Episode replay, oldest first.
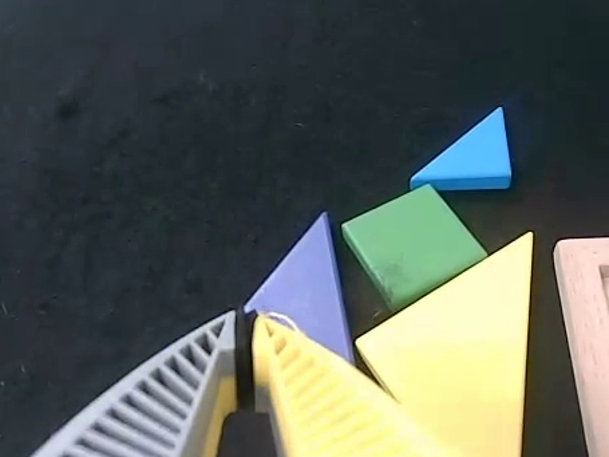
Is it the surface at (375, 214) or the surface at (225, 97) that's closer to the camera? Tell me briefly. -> The closer one is the surface at (375, 214).
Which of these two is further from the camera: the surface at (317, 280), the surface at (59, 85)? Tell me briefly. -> The farther one is the surface at (59, 85).
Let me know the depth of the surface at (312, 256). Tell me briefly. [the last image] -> Approximately 8.0 inches.
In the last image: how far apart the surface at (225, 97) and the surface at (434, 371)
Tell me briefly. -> That's roughly 5.8 inches.
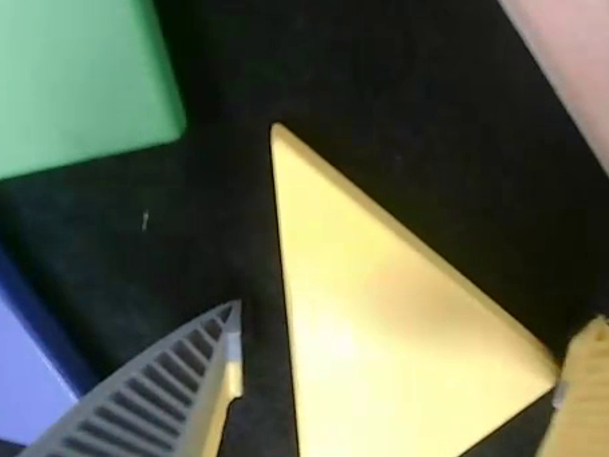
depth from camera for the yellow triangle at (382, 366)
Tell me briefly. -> 4.5 inches, roughly.
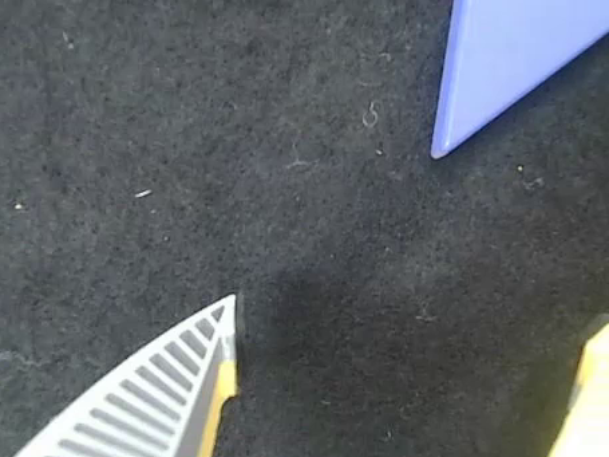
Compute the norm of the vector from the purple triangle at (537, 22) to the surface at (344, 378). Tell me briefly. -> They're about 3.4 inches apart.
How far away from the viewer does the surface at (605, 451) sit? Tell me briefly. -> Estimated at 3.6 inches.
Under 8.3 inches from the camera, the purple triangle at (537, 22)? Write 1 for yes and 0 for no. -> 1
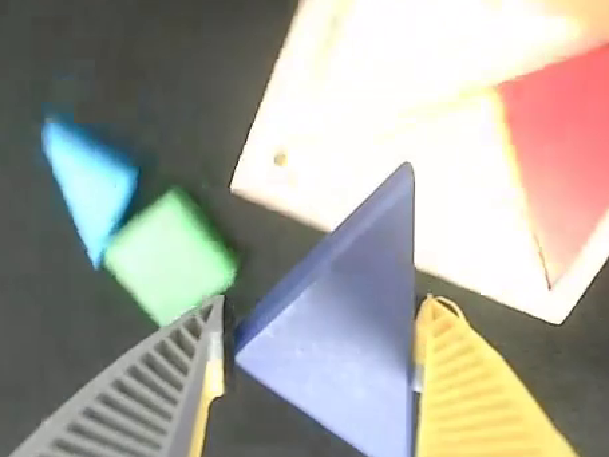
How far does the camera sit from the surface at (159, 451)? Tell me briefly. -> Approximately 3.3 inches.
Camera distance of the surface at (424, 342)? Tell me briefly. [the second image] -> Close to 4.4 inches.
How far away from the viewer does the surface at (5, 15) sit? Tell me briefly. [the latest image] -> Roughly 7.4 inches from the viewpoint.
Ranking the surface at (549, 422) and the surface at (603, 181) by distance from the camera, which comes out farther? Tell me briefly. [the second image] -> The surface at (549, 422) is further.
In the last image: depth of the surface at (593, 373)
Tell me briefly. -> About 8.7 inches from the camera.
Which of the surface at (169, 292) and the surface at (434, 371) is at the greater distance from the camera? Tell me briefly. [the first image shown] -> That's the surface at (169, 292).
